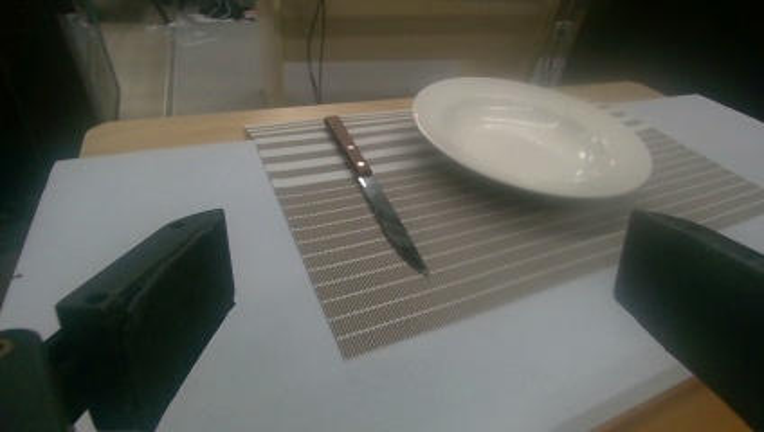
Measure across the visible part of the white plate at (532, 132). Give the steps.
True size ≈ 20.9 cm
Opposite edges: (411, 108), (651, 167)
Apparent size = sqrt((651 - 411)^2 + (167 - 108)^2) = 247 px
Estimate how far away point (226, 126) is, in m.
0.404
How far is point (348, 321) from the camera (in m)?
0.217
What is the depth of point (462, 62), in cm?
169.8
